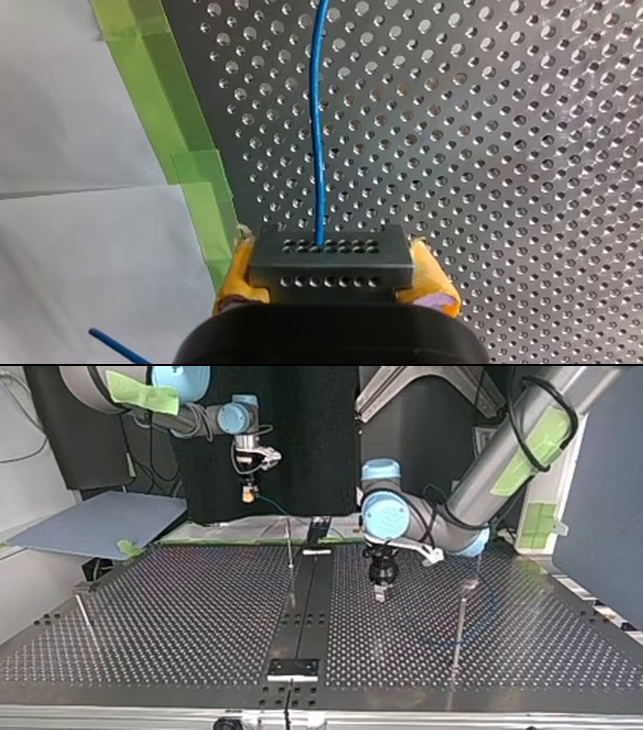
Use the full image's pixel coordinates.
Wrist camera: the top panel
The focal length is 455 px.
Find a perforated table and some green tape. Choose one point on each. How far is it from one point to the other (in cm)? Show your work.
Perforated table: pixel (493, 152), depth: about 35.6 cm
Green tape: pixel (190, 143), depth: about 36.7 cm
Offset in the image plane: about 23.9 cm
Depth offset = 36.7 - 35.6 = 1.1 cm
Total distance = sqrt(offset in the image plane^2 + depth offset^2) = sqrt(23.9^2 + 1.1^2) = 23.9 cm
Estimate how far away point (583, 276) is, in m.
0.40
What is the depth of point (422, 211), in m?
0.38
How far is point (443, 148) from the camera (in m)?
0.35
